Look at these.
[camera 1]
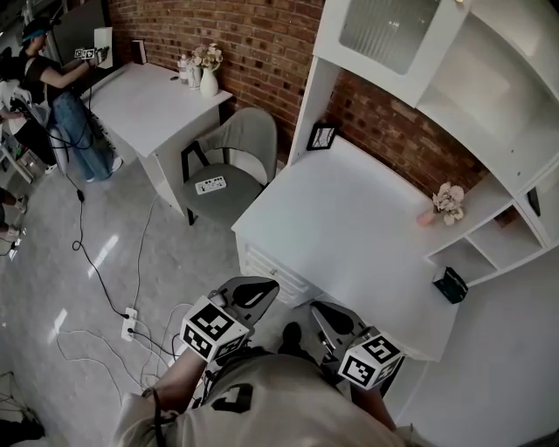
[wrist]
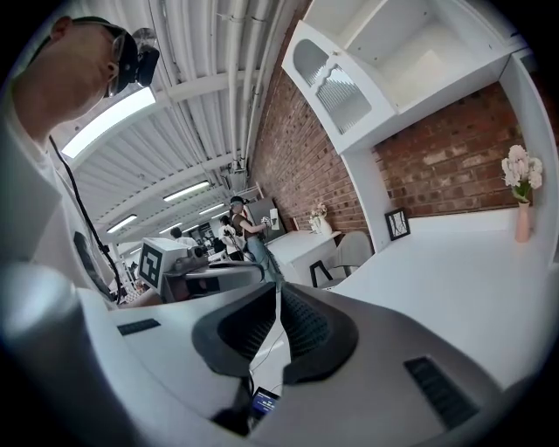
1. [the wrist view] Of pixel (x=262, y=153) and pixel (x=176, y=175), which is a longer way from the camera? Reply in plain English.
Pixel (x=176, y=175) is further away.
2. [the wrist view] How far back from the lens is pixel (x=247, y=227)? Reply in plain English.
Its depth is about 188 centimetres.
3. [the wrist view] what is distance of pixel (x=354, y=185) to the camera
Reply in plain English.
It's 52 centimetres away.
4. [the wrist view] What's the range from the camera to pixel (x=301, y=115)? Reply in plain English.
99 centimetres.
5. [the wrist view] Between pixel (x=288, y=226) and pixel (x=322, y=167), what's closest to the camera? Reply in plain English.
Pixel (x=322, y=167) is nearer the lens.
